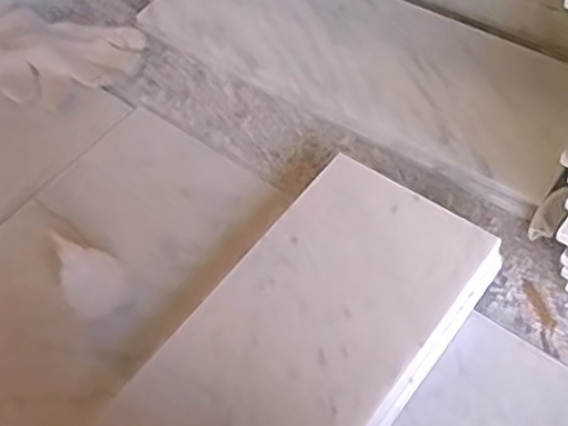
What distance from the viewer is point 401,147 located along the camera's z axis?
25.84 inches

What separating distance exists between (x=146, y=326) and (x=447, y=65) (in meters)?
0.34

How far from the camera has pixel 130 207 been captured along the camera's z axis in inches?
27.09

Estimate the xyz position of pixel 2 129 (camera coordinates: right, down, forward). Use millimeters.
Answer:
(-256, -77, 739)

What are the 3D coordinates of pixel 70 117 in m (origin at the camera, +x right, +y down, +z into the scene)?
(-0.198, -0.090, 0.744)

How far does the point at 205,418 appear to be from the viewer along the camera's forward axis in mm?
513

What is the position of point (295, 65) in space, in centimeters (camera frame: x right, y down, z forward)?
(1.1, -13.8, 71.0)

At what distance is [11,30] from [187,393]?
460 millimetres

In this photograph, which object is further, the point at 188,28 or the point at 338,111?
the point at 188,28

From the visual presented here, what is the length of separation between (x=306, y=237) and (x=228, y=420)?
0.15 metres

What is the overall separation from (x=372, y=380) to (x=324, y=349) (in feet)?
0.13

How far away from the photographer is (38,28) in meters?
0.80

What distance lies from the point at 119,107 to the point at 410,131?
0.933ft

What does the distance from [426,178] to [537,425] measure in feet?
0.75

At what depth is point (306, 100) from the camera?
0.69 meters

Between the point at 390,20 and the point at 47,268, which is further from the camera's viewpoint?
the point at 390,20

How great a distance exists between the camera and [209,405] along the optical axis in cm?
51.6

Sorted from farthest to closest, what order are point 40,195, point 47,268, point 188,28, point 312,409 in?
point 188,28
point 40,195
point 47,268
point 312,409

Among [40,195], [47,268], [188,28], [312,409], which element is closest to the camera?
[312,409]

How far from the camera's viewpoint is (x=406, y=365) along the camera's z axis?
20.15 inches

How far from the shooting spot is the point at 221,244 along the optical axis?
63.3cm

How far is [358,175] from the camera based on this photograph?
596 millimetres

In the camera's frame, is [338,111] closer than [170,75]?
Yes
